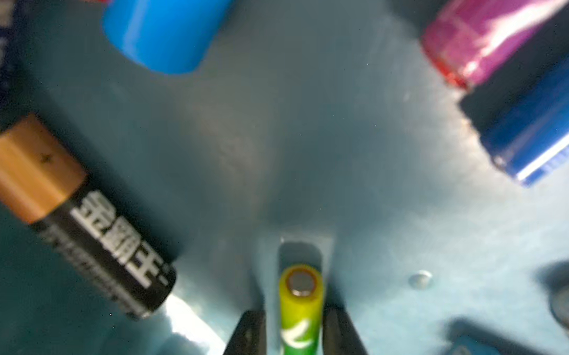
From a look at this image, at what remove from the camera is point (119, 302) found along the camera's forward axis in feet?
0.283

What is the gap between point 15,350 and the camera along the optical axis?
0.250 ft

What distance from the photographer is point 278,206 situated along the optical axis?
0.076 metres

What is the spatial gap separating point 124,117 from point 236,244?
3.6 centimetres

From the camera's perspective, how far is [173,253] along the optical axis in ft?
0.302

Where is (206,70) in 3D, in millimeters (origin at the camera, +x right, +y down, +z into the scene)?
(-14, -18, 60)

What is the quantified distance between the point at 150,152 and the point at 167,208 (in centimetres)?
1.5

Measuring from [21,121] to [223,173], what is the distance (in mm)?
39

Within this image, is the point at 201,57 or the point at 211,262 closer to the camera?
the point at 201,57

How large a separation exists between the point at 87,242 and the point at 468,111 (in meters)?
0.078

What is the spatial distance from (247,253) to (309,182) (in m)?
0.026

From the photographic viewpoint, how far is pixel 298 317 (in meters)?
0.087

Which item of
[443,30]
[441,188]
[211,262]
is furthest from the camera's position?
[211,262]

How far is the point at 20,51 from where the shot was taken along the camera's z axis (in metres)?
0.064

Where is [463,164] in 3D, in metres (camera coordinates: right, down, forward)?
(0.032, -0.002, 0.062)

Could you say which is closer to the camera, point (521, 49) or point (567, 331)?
point (521, 49)

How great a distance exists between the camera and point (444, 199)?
6.7 centimetres

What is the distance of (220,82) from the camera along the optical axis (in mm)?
61

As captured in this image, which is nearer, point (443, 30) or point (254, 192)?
point (443, 30)

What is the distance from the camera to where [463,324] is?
0.090 metres

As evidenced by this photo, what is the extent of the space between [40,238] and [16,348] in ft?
0.065

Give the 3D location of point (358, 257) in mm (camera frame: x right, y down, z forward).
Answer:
(17, 16, 82)

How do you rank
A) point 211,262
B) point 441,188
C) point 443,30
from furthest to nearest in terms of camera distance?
point 211,262 → point 441,188 → point 443,30
